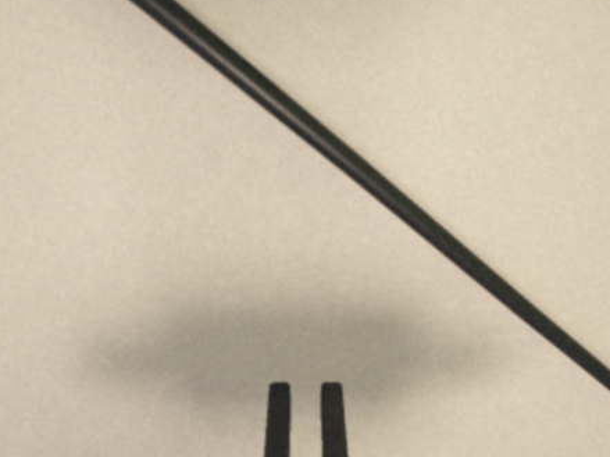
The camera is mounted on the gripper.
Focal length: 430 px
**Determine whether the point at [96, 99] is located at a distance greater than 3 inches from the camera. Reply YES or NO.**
YES

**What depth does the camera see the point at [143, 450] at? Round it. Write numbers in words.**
seven inches

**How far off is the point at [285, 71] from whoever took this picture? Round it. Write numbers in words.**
four inches

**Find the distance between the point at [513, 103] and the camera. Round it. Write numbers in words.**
four inches

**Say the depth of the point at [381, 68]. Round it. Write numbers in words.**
four inches

